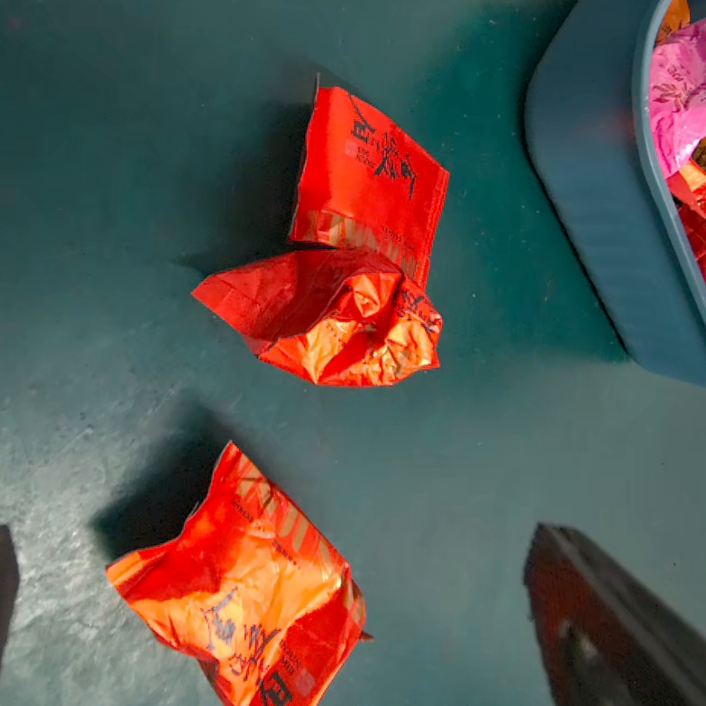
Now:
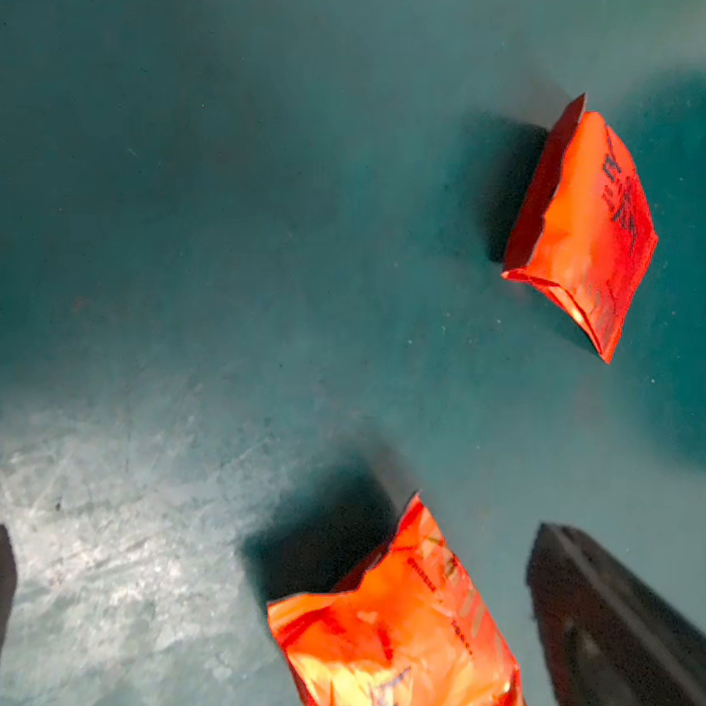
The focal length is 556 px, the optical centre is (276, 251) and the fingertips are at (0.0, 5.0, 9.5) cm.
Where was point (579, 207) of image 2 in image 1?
[335, 171]
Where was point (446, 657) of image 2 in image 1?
[270, 572]
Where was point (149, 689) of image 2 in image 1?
[18, 662]
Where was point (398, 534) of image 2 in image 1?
[217, 481]
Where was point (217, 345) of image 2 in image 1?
[16, 363]
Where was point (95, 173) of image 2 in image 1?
out of view
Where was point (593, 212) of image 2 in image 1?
[348, 173]
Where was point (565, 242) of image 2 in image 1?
[327, 204]
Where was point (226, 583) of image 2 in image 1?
[75, 558]
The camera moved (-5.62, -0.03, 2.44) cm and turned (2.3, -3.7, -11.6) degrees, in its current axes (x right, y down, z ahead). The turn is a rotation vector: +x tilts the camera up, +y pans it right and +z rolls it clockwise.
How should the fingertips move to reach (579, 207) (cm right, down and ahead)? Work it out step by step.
In image 1: (335, 171)
Lens distortion: small
With the camera's turn undone = (335, 171) rotated by (-2.3, 3.7, 11.6) degrees = (384, 210)
Shift in x = 384 - 579 = -195 px
Pixels from centre = 384 - 276 = 108 px
Depth = (focal length * move right - pixels from centre * move ahead) / shift = (556 * (-5.62) - 108 * 2.44) / (-195) = (-3124.72 - 263.52) / (-195) = -3388.24 / (-195) = 17.4 cm
Right of the camera = (x - centre x) * depth / focal length = (579 - 276) * 17.4 / 556 = 9.5 cm
Down from the camera = (y - centre y) * depth / focal length = (207 - 251) * 17.4 / 556 = -1.4 cm
From the fingertips = (right, down, depth) - fingertips = (9.5, -1.4, 17.4) - (0.0, 5.0, 9.5) = (9.5, -6.4, 7.9) cm
If I closed now, would that point be between the fingertips? no
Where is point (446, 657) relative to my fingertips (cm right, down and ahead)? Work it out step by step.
In image 1: (270, 572)
Lens distortion: small
With the camera's turn undone = (270, 572) rotated by (-2.3, 3.7, 11.6) degrees = (238, 597)
Shift in x = 238 - 446 = -208 px
Pixels from centre = 238 - 276 = -38 px
Depth = (focal length * move right - pixels from centre * move ahead) / shift = (556 * (-5.62) - (-38) * 2.44) / (-208) = (-3124.72 - (-92.72)) / (-208) = -3032 / (-208) = 14.6 cm
Right of the camera ~ 4.5 cm
Down from the camera ~ 10.0 cm
From the fingertips = (right, down, depth) - fingertips = (4.5, 10.0, 14.6) - (0.0, 5.0, 9.5) = (4.5, 5.0, 5.1) cm
If I closed now, would that point be between the fingertips? no
